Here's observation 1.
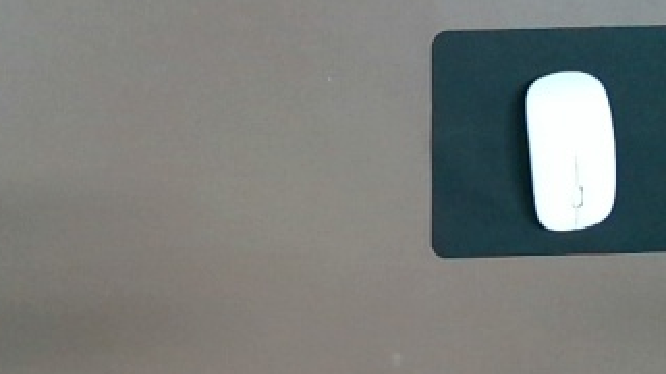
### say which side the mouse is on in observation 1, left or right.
right

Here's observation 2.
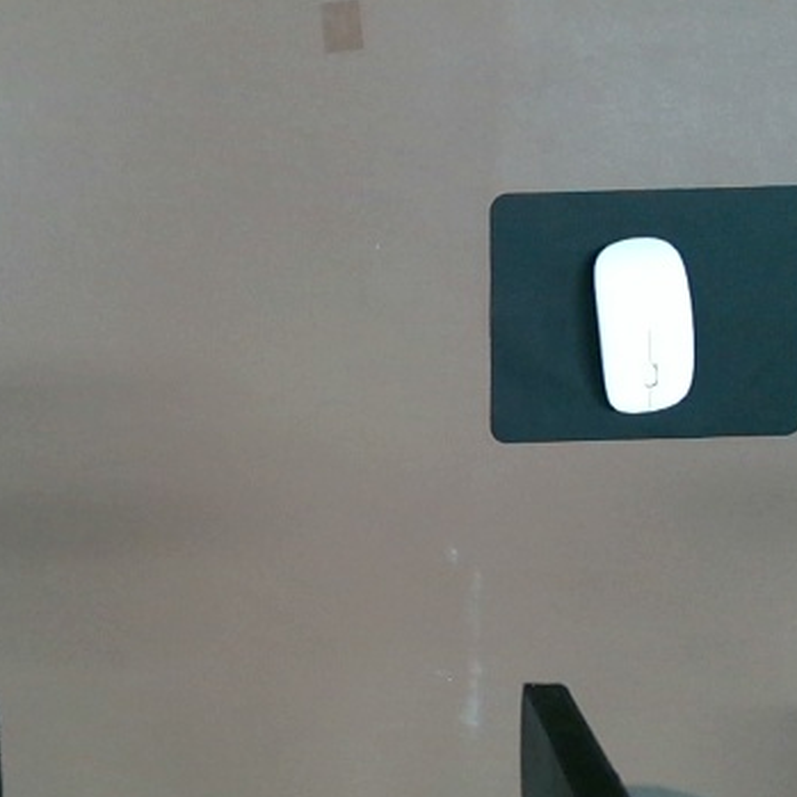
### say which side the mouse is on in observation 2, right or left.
right

